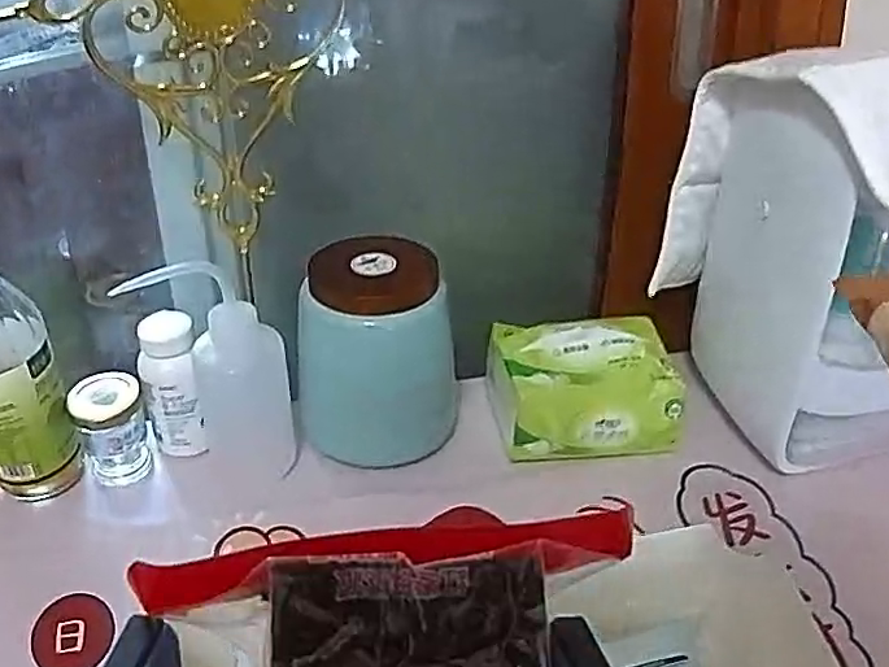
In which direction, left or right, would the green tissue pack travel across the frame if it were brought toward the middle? left
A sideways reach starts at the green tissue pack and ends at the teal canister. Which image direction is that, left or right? left
